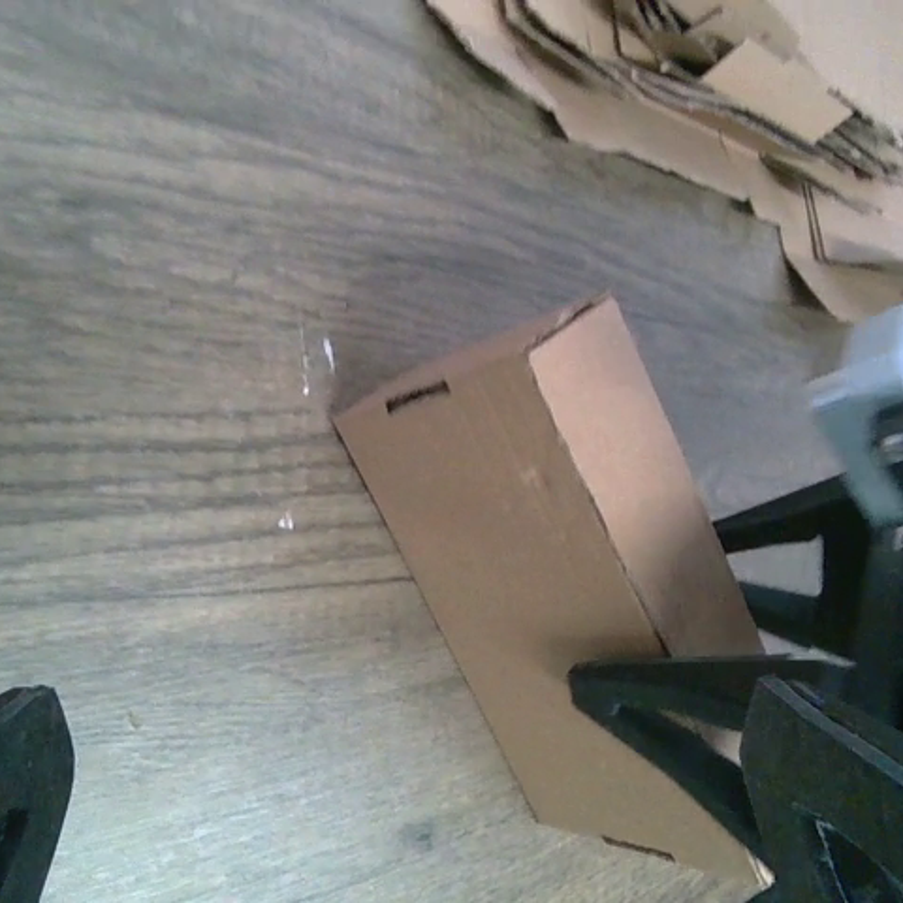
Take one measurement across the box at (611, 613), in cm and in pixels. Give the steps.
Real size ≈ 10.1 cm
Edge pixels: (467, 676), (727, 564)
Apparent size = √((727 − 467)² + (676 − 564)²) = 283 px
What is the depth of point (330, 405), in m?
0.264
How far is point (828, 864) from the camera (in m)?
0.080
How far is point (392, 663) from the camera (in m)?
0.263
